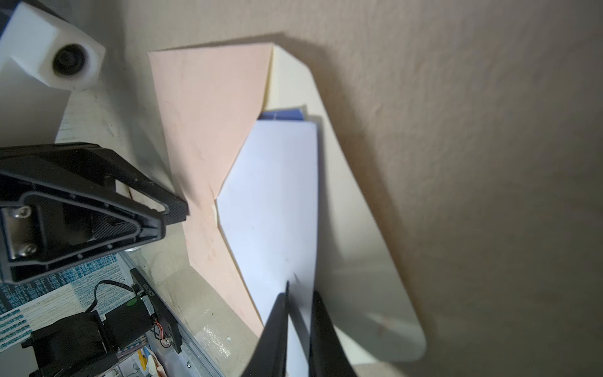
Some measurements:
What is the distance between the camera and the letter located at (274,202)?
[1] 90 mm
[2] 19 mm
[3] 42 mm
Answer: 1
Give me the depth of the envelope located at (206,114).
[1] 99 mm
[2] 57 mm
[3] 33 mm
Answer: 1
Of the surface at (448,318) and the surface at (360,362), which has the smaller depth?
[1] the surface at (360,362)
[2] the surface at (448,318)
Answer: 2
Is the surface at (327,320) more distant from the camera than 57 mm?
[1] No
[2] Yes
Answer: 2
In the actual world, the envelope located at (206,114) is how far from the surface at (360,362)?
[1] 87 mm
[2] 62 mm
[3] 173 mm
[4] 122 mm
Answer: 4
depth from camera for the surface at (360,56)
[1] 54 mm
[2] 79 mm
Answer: 1
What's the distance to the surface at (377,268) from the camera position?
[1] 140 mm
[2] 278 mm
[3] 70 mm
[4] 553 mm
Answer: 3
